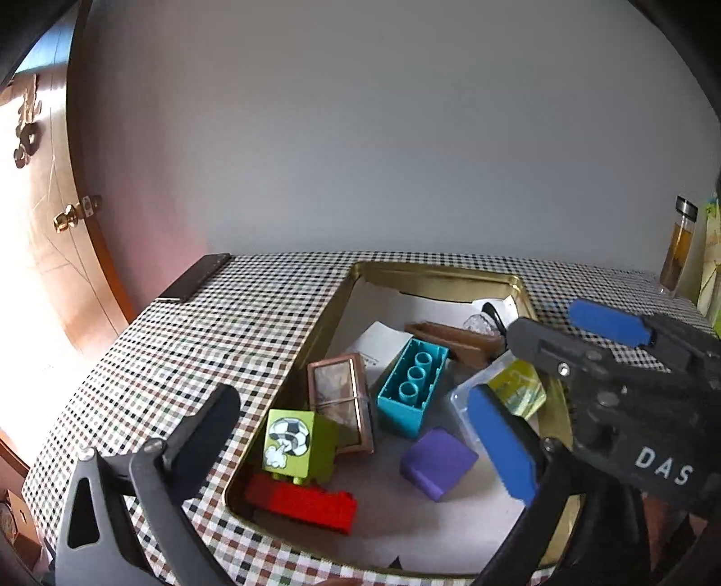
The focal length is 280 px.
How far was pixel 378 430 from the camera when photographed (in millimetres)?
185

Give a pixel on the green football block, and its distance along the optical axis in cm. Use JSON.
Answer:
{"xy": [293, 444], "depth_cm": 12.9}

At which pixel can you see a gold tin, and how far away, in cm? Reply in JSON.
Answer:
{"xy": [433, 273], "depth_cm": 30.1}

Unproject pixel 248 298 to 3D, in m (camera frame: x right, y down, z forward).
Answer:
(-0.147, -0.014, 0.369)

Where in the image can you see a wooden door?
(50,253)

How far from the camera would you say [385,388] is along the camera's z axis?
0.172 metres

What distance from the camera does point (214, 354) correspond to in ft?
0.904

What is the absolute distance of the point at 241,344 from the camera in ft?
0.949

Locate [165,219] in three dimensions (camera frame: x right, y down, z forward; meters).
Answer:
(-0.440, -0.209, 0.516)

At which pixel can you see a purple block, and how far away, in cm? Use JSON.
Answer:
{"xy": [437, 458], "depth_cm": 14.7}

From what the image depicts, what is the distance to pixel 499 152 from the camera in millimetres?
336

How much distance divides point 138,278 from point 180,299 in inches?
18.87

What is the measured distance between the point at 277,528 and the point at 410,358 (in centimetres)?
15.3

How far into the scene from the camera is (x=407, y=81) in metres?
0.302

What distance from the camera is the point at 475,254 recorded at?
44.7cm

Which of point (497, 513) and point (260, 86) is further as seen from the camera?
point (260, 86)

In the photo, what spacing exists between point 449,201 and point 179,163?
535 millimetres

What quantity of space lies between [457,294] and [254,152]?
405mm

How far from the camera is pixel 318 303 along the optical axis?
1.129 feet

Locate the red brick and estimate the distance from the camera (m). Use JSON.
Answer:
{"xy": [307, 501], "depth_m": 0.117}

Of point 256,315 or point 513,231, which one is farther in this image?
point 513,231

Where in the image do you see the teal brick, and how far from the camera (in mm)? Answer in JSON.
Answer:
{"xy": [412, 386], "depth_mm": 174}

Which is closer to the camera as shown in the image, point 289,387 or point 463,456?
point 463,456
